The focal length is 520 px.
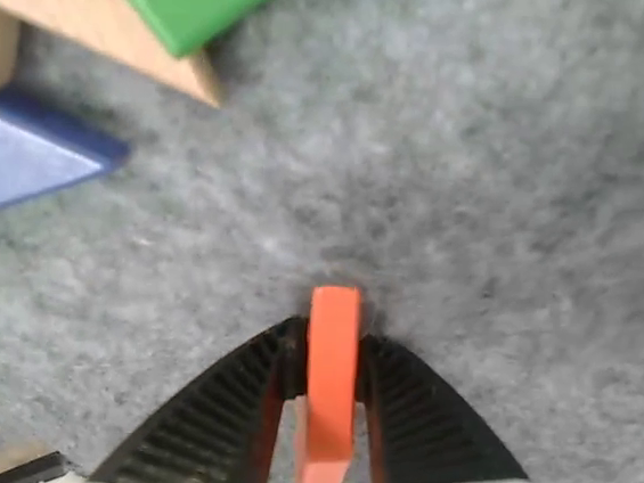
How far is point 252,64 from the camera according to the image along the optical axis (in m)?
0.092

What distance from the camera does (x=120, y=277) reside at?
0.126 meters

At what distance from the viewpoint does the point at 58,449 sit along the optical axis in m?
0.172

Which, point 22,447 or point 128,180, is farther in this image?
point 22,447

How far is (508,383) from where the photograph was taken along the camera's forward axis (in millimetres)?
127

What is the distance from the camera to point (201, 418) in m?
0.092

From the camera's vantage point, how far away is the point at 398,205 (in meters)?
0.104

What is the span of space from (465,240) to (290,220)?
37 mm

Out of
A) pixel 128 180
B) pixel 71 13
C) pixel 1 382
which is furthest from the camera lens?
pixel 1 382

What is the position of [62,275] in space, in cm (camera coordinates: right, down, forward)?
(-6.3, 0.8, 12.8)

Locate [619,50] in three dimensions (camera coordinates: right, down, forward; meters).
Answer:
(0.048, -0.031, 0.083)

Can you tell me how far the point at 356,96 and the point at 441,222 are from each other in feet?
0.102

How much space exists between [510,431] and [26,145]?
132 millimetres

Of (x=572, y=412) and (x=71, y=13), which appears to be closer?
(x=71, y=13)

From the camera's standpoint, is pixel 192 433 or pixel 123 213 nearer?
pixel 192 433

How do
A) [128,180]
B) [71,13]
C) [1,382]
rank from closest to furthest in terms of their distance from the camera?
[71,13], [128,180], [1,382]

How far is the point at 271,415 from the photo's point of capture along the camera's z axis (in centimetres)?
10.3

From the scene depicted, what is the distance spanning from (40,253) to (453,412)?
0.329ft

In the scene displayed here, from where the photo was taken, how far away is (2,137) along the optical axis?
99mm

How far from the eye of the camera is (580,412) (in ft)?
0.428

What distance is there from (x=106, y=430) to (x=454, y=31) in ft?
0.487

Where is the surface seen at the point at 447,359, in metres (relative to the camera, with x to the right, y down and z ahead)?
(0.031, 0.029, 0.126)
